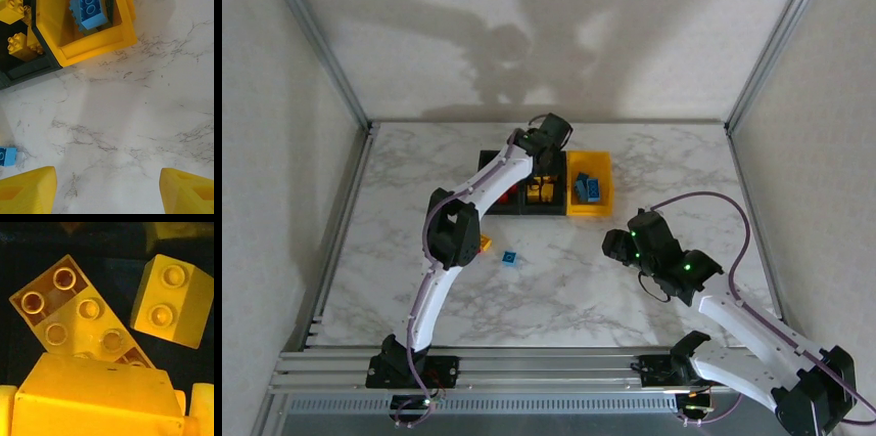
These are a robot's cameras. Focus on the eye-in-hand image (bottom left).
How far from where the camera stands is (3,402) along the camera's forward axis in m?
0.084

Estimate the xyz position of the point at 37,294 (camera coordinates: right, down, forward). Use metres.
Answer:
(-0.028, -0.014, 0.145)

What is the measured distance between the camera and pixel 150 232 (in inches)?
4.45

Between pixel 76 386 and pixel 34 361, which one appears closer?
pixel 76 386

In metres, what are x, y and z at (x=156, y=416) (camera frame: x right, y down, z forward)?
(0.011, 0.019, 0.081)

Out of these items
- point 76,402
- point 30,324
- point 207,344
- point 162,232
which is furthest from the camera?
point 207,344

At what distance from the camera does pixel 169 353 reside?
0.561 feet

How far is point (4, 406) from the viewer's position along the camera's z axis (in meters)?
0.084

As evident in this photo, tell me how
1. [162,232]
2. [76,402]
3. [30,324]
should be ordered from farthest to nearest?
[30,324] → [162,232] → [76,402]

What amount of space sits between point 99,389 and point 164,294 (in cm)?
6.3

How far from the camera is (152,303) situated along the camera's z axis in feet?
0.464

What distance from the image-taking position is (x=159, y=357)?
0.562 feet

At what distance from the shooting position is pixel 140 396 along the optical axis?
8.9cm

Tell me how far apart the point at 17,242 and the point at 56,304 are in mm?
30

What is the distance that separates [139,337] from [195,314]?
3.1 centimetres

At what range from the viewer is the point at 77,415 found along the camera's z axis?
0.080 metres

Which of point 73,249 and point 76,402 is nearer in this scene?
point 76,402

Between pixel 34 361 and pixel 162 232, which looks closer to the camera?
pixel 162 232

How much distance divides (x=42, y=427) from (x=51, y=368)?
0.070 ft

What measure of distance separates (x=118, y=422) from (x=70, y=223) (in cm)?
6.1

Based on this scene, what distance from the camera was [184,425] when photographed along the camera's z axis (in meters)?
0.088

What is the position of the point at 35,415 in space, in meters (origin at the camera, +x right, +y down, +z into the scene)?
(-0.016, 0.019, 0.080)

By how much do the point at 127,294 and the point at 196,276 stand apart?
37 mm
